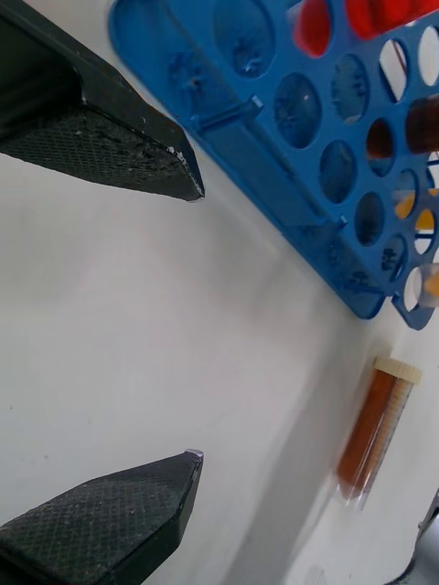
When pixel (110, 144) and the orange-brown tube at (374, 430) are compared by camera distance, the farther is the orange-brown tube at (374, 430).
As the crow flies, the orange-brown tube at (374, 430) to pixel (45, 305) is 25 cm.
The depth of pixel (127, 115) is 6 cm.
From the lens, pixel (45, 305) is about 14 cm away.
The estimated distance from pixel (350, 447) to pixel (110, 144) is 29 cm.
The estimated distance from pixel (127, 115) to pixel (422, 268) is 22 cm.
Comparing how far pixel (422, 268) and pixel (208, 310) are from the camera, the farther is pixel (422, 268).
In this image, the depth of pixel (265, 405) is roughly 23 cm.
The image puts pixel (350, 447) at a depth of 28 cm.
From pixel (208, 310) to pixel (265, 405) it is 8 cm.
